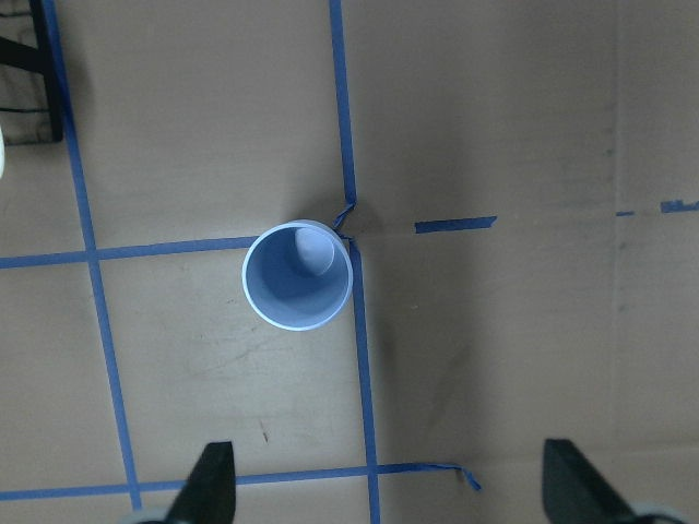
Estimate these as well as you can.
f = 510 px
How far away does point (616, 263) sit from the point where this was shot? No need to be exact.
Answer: Looking through the camera, point (616, 263) is about 47 centimeters away.
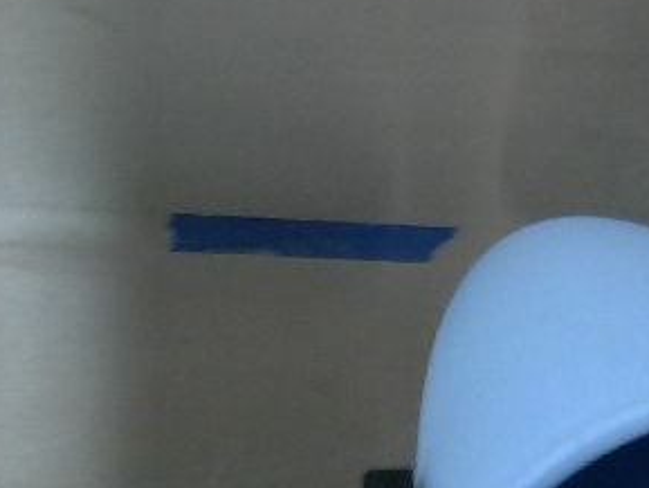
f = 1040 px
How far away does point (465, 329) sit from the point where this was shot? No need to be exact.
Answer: Looking through the camera, point (465, 329) is about 21 centimeters away.
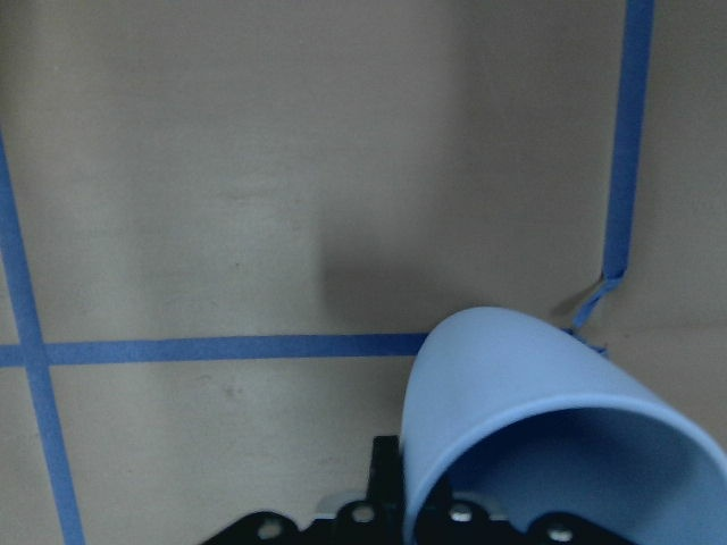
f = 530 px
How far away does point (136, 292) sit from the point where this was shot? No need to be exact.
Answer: Looking through the camera, point (136, 292) is about 21 centimeters away.
